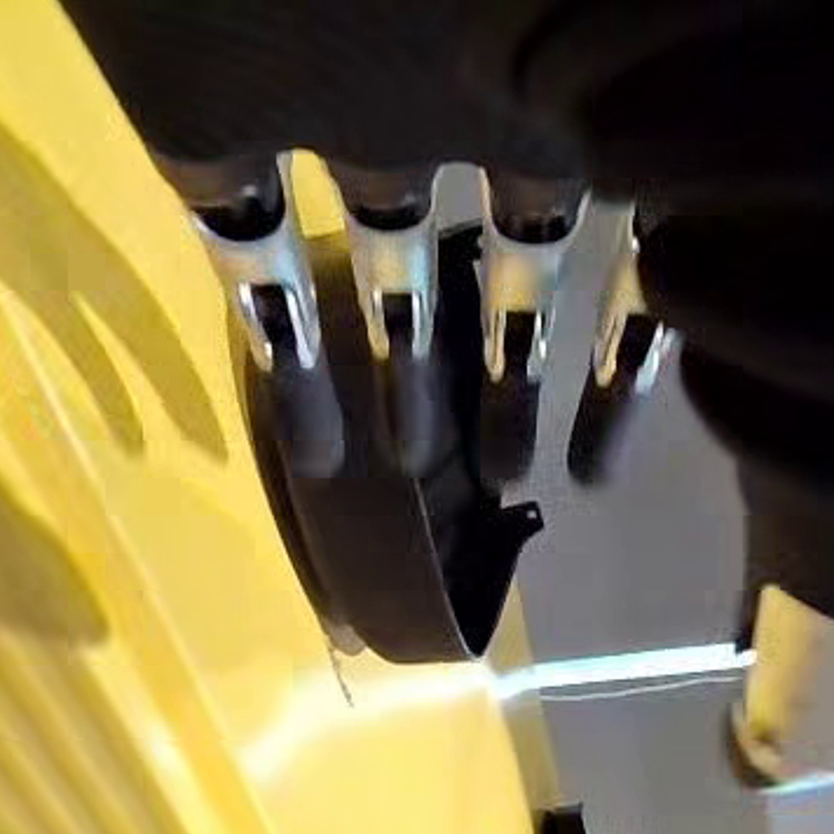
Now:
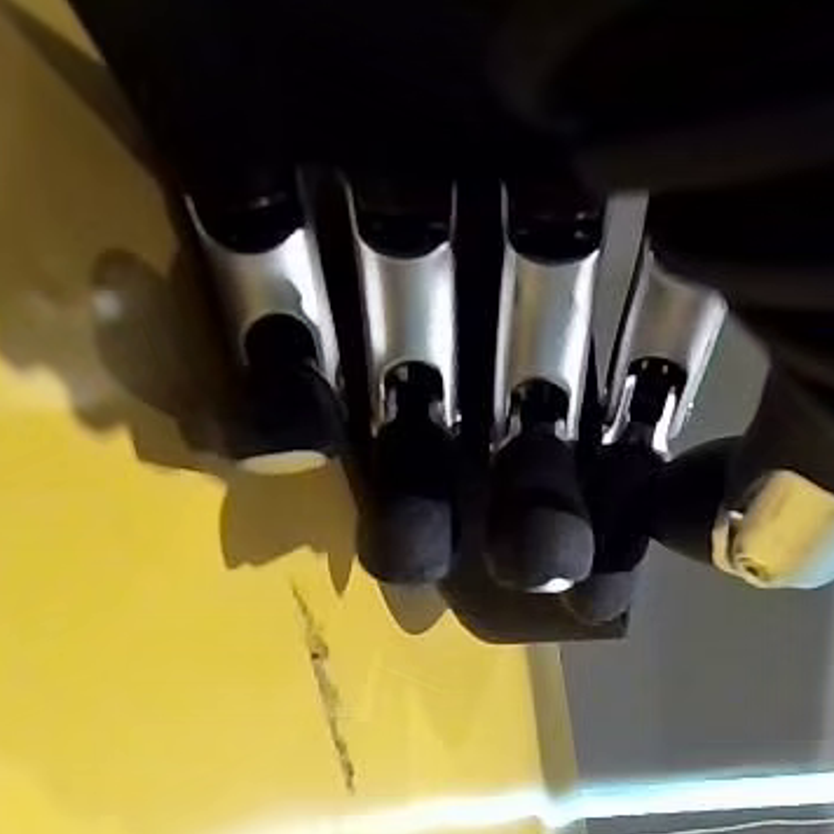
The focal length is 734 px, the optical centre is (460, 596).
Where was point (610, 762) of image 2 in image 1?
[572, 640]
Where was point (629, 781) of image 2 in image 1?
[588, 654]
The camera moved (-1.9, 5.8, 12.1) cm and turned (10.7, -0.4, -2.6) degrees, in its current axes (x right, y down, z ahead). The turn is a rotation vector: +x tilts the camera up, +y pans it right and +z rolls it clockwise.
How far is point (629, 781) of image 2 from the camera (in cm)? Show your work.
Match in image 1: (588, 654)
Lens distortion: small
Without the rotation = (588, 654) rotated by (-10.7, 0.4, 2.6) degrees = (592, 802)
Disparity in x = 592 - 629 = -37 px
Pixels from centre = 592 - 460 = 132 px
Depth = (focal length · move right - pixels from centre · move ahead) / disparity = (734 · (-1.9) - 132 · 12.1) / (-37) = (-1394.6 - 1597.2) / (-37) = -2991.8 / (-37) = 80.9 cm
